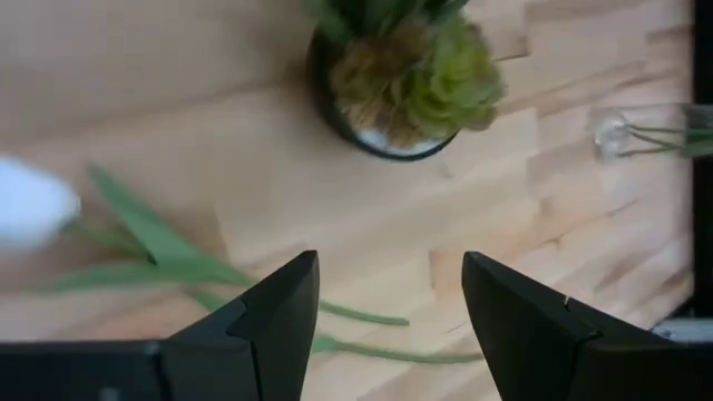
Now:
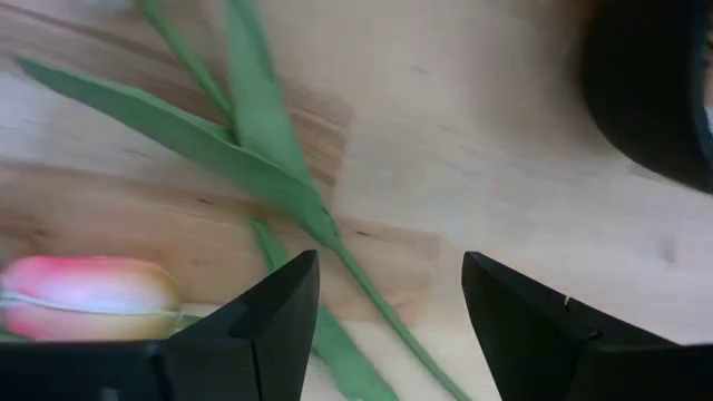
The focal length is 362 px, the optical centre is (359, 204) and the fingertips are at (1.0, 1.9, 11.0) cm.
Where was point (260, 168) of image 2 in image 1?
[175, 266]
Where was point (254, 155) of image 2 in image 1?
[167, 261]
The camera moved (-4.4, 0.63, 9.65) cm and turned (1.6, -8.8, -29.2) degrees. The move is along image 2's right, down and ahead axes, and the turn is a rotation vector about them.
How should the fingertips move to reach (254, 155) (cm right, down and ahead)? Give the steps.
Match in image 1: (167, 261)
Lens distortion: small
Corrected for the turn = (167, 261) rotated by (-1.6, 8.8, 29.2) degrees = (226, 186)
Shift in y = 186 − 155 = 31 px
Pixels from centre = 186 − 204 = -18 px
Depth = (focal length × move down − pixels from centre × move ahead) ÷ shift = (362 × 0.63 − (-18) × 9.65) ÷ 31 = (228.06 − (-173.7)) ÷ 31 = 401.76 ÷ 31 = 13.0 cm
Right of the camera = (x − centre x) × depth ÷ focal length = (254 − 359) × 13.0 ÷ 362 = -3.8 cm
Down from the camera = (y − centre y) × depth ÷ focal length = (155 − 204) × 13.0 ÷ 362 = -1.8 cm
Offset = (right, down, depth) − fingertips = (-3.8, -1.8, 13.0) − (1.0, 1.9, 11.0) = (-4.8, -3.7, 2.0) cm
Between the fingers? no
